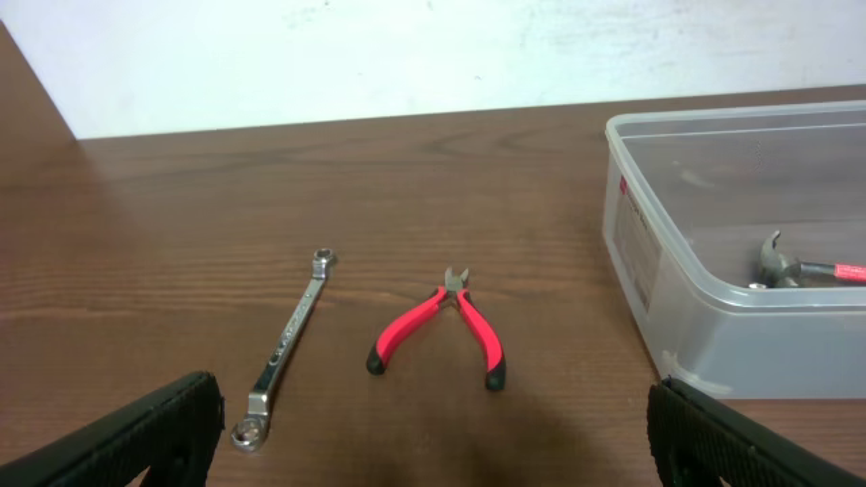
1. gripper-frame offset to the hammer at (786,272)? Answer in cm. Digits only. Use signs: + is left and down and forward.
-25.0, 8.2, 19.9
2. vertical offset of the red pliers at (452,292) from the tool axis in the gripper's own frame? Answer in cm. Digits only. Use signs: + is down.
10.5
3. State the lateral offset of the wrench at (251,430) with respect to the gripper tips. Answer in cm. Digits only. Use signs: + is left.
10.7
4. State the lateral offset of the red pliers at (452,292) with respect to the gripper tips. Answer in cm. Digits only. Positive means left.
-1.3
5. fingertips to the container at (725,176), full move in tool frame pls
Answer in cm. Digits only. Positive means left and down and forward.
-22.9, 3.1, 26.3
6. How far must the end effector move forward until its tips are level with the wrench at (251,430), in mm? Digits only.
110
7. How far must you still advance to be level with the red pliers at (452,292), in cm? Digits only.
20.8
